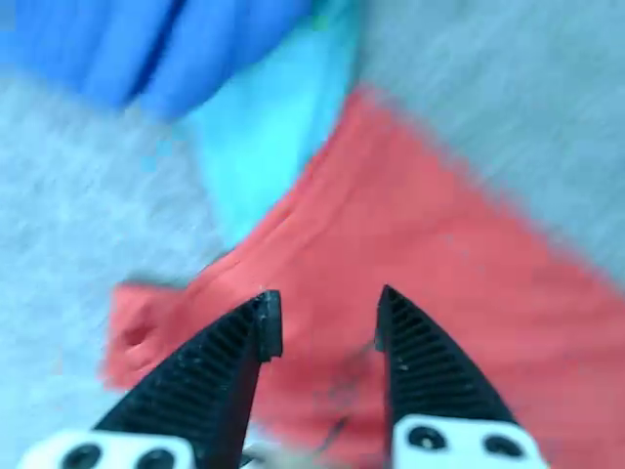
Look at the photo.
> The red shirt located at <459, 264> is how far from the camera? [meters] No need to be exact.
Maybe 0.21 meters.
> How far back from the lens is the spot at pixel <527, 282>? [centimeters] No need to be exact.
I'd say 21 centimeters.
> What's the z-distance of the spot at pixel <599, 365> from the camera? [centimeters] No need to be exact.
The depth is 23 centimeters.
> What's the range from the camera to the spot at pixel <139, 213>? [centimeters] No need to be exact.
The depth is 20 centimeters.
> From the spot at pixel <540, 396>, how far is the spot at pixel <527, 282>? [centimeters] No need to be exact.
It comes to 7 centimeters.
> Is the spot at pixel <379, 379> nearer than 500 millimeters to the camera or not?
yes
